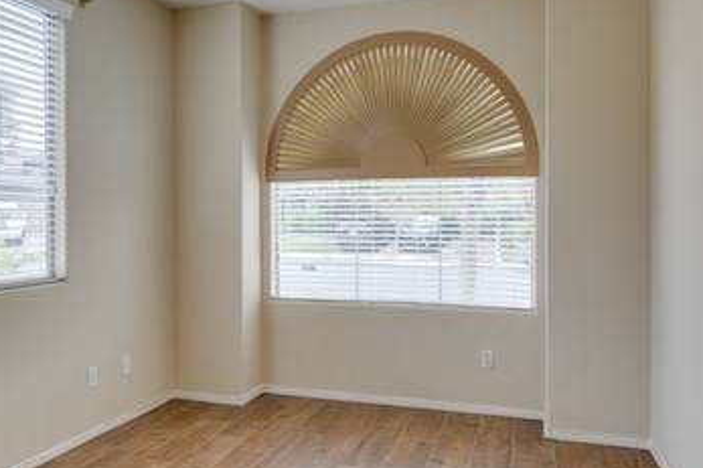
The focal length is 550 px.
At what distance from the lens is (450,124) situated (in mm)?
3724

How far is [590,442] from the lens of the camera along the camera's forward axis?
3.22m

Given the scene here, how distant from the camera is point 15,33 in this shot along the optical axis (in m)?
2.74

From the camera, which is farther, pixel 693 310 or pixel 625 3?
pixel 625 3

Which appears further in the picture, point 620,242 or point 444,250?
point 444,250

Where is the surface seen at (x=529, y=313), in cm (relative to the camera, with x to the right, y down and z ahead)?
(114, 50, 359)

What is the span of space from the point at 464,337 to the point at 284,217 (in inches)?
61.2

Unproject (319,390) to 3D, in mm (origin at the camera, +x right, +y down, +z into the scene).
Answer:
(-233, 1112, 4015)

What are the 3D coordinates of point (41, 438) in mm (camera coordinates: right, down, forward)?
(-1630, 1070, 2931)

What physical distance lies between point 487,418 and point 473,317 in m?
0.65

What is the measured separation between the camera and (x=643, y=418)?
3149 mm

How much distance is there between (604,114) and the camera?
312 centimetres

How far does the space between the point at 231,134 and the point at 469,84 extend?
1.65 metres

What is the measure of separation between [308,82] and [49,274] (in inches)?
82.9

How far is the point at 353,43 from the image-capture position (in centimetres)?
386

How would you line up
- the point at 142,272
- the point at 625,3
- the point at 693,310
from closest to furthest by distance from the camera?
1. the point at 693,310
2. the point at 625,3
3. the point at 142,272

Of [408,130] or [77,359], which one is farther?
[408,130]

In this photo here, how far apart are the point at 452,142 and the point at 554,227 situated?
91 centimetres

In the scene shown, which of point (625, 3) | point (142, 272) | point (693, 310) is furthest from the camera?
point (142, 272)

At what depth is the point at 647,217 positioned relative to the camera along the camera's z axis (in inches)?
121

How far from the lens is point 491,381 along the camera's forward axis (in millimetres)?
3673

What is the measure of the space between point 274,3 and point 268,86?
1.92 feet

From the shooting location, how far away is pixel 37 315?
9.46 ft
